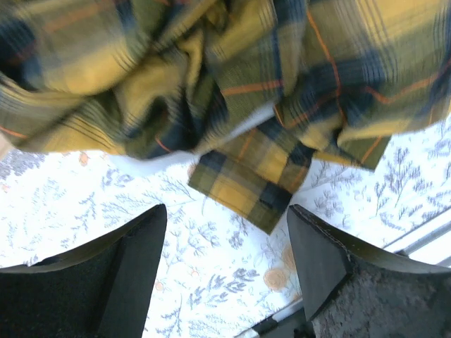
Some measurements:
- Which direction and how far sideways to align the fingertips with the plaid shirt at (141, 79) in m? Positive means left.
= +0.058
- Distance the end effector must still advance to come level with the plaid shirt at (141, 79) in m?
= 0.086
